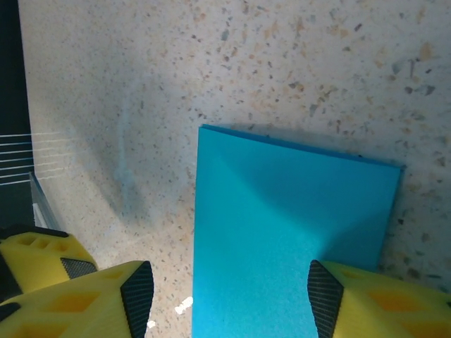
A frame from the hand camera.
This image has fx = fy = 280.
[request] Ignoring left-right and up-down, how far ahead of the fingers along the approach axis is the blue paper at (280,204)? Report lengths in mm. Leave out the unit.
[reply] 21
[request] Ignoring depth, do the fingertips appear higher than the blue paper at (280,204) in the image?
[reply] no
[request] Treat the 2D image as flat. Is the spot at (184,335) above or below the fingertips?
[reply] below
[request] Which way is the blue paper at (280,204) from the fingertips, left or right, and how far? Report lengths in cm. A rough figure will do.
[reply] right 2
